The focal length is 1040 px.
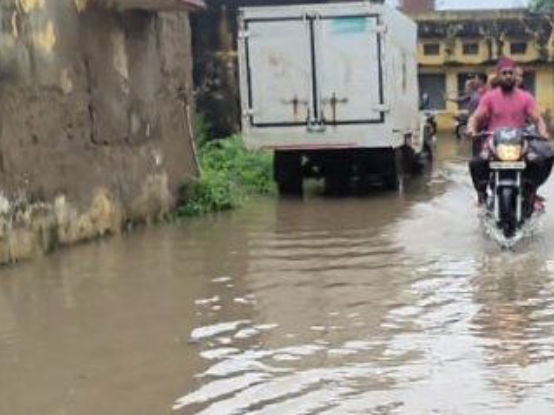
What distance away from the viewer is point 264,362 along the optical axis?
5505 millimetres

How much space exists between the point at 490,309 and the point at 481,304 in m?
0.17

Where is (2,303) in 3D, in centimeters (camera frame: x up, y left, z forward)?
(-67, 188, 762)

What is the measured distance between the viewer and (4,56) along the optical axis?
946 cm

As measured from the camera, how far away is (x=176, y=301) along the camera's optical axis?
7.34 metres

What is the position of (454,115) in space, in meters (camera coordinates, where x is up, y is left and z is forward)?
(3.08, -5.90, 34.46)

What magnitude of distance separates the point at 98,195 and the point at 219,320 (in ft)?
15.3

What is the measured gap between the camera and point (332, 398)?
4.76m

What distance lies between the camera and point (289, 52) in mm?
14659

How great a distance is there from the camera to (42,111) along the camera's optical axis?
10039 mm

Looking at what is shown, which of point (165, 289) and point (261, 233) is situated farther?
point (261, 233)

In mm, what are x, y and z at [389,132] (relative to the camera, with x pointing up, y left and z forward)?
(1048, -1584, 14591)

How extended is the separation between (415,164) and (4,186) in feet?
31.9

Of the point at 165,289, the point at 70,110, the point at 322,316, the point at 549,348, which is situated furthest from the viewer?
the point at 70,110

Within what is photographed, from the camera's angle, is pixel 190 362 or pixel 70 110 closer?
pixel 190 362

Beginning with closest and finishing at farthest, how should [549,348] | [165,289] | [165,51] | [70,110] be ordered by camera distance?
[549,348], [165,289], [70,110], [165,51]

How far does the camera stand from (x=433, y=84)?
3550 centimetres

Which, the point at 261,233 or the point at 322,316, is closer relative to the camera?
the point at 322,316

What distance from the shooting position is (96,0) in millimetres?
11056

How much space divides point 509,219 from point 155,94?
514cm

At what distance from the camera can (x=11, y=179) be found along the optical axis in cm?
943

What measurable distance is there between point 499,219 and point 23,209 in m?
4.18

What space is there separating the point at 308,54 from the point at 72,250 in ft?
18.4
